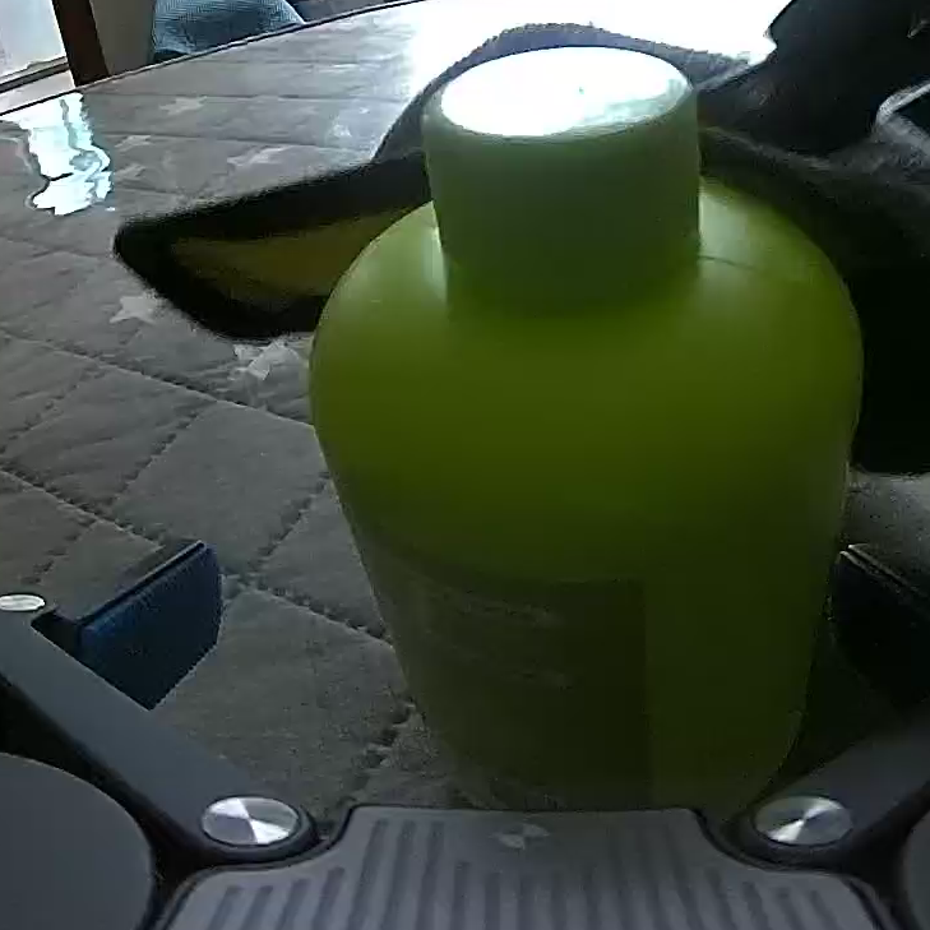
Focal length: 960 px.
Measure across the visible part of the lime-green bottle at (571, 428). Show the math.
Actual span: about 6.1 cm
Endpoints: (311, 389), (846, 470)
Apparent span = sqrt((846 - 311)^2 + (470 - 389)^2) = 541 px
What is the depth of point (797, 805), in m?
0.06
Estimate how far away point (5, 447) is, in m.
0.25
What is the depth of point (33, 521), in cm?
22.1
